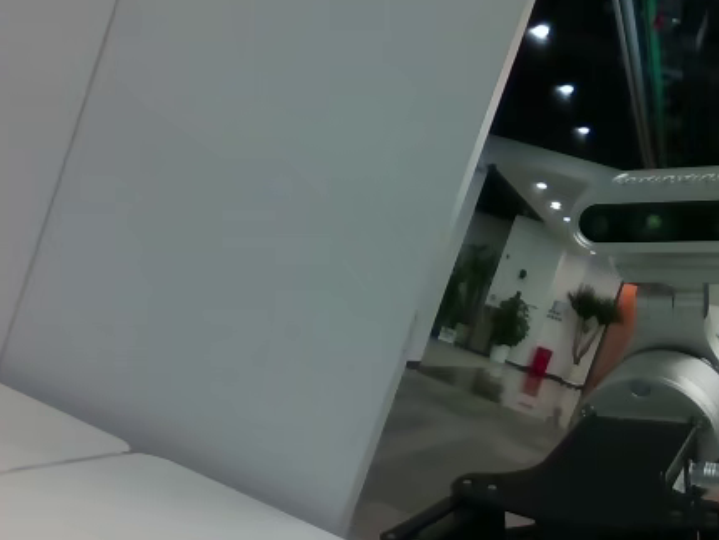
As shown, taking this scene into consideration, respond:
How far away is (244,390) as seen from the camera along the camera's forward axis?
909 mm

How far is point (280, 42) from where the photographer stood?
0.918 metres

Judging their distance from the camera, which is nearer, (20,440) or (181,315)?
(20,440)

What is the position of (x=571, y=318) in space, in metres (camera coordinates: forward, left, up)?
(5.411, -1.110, -0.256)

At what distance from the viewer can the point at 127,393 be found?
0.941 m

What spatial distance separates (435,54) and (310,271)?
0.216 metres

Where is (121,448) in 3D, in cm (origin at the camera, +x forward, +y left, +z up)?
(88.1, 20.8, -15.7)

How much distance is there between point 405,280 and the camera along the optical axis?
2.873 ft

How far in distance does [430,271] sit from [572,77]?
205.04 inches

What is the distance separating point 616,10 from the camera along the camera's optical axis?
4.730 m

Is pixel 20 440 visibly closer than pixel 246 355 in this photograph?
Yes

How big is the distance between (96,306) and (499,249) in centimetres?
466.1

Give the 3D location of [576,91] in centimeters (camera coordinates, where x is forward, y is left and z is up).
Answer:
(592.9, -123.5, 102.4)

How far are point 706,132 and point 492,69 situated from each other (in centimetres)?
543.1

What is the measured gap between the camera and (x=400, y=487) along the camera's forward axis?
3.522 m

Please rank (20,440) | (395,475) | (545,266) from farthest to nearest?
(545,266) → (395,475) → (20,440)

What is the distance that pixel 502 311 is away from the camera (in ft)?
18.032

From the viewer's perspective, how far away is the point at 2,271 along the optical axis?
0.988 metres

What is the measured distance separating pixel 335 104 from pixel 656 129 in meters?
5.437

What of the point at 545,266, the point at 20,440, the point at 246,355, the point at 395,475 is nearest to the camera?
the point at 20,440

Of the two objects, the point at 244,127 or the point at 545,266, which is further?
the point at 545,266

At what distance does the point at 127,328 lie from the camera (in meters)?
0.946

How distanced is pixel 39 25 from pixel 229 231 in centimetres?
28.4
